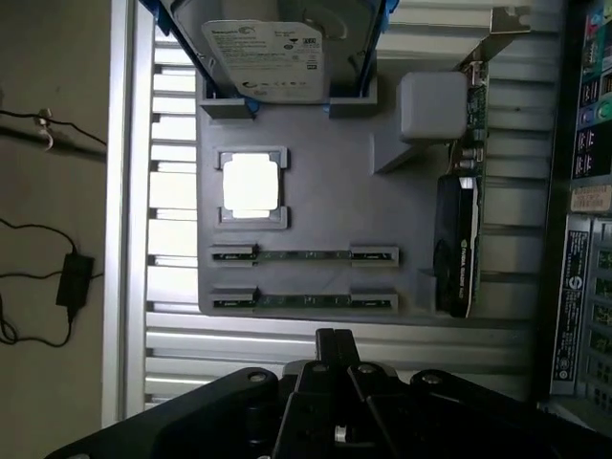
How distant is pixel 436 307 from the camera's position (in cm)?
26.6

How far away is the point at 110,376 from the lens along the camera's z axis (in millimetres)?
322

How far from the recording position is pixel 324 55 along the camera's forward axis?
8.47 inches

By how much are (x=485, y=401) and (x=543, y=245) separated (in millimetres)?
250

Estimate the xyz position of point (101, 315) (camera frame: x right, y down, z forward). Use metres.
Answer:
(-0.675, 0.269, 1.239)

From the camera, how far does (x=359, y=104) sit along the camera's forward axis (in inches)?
10.41

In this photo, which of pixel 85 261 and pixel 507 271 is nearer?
pixel 507 271

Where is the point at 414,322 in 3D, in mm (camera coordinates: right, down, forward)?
(92, 75, 316)

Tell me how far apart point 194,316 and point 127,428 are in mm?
252

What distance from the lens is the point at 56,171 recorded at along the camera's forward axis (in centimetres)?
121.2

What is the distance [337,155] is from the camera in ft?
0.99

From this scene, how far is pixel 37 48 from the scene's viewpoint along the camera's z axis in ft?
3.97

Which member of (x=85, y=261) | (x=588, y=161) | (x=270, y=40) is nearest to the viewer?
(x=270, y=40)

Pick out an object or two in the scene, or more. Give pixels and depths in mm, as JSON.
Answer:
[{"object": "ram", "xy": [303, 302], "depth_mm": 300}, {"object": "grey holder", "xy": [316, 206], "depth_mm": 303}]

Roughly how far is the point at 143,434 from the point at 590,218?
333mm

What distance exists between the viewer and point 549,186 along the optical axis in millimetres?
289

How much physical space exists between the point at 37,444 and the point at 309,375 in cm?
164.1

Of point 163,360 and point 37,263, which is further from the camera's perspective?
point 37,263
